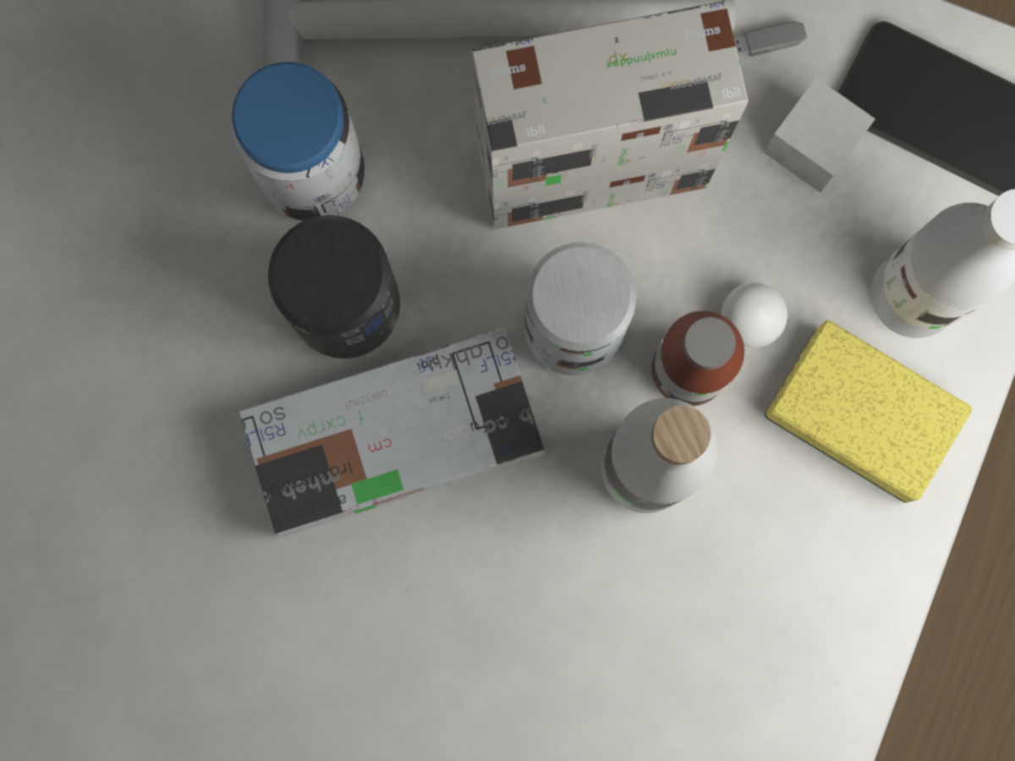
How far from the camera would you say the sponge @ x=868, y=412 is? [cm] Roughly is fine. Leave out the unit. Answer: 109
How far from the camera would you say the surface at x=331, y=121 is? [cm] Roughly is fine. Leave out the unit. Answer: 100
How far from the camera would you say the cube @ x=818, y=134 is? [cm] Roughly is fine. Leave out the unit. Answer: 110
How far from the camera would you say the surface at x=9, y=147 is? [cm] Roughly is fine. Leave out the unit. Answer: 114
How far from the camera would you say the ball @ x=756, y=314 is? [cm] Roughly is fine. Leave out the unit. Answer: 109
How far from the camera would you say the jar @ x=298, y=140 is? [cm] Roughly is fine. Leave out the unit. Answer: 100
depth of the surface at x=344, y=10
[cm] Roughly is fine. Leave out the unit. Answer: 113
